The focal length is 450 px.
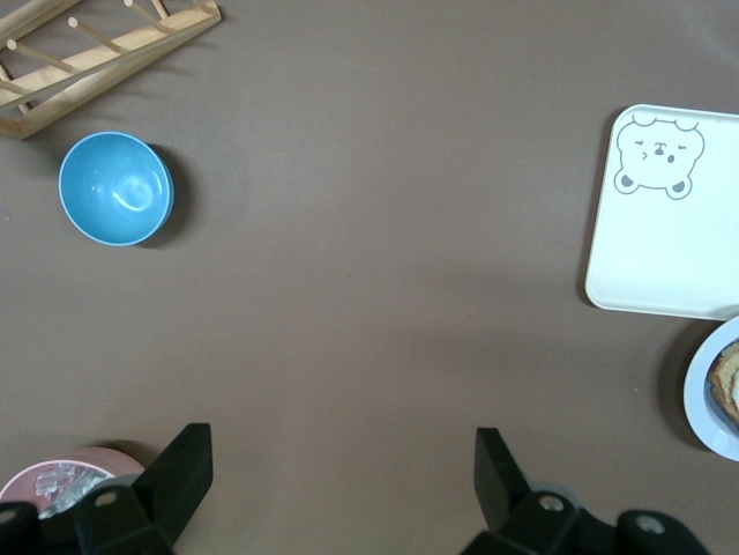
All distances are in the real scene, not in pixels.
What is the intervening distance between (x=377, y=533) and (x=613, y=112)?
2.201 ft

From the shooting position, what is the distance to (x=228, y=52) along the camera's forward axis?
562mm

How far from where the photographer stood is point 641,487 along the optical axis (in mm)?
652

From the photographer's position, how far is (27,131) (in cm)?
56.4

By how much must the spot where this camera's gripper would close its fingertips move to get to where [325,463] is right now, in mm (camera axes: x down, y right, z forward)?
(197, -59, 478)

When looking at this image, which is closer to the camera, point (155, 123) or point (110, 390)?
point (155, 123)

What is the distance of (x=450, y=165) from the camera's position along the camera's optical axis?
23.01 inches

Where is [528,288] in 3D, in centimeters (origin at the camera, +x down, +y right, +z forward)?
(0.8, 21.1, 60.9)

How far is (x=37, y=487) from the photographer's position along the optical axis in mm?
597

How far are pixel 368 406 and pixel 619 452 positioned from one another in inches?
14.60

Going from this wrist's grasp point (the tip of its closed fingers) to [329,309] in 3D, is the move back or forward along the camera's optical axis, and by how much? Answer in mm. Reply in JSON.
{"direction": "forward", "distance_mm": 446}

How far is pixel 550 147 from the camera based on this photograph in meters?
0.582

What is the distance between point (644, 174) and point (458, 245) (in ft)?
0.859

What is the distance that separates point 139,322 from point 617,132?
687 millimetres

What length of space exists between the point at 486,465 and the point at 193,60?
1.981 ft

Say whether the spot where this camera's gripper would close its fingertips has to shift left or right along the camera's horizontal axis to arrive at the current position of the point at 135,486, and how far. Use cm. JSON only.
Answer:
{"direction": "left", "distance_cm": 5.2}

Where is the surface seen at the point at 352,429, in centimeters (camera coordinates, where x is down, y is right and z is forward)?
(20.8, -2.9, 63.5)

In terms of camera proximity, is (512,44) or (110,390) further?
(110,390)

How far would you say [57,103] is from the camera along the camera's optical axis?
0.557 meters

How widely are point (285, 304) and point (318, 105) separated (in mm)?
263

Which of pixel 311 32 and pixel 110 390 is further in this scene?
pixel 110 390

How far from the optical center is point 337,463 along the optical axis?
2.108 feet

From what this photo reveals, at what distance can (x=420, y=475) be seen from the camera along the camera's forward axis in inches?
25.44

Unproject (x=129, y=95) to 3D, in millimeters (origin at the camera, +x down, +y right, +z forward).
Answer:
(-240, -312, 568)

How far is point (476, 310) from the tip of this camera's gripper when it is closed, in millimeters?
474
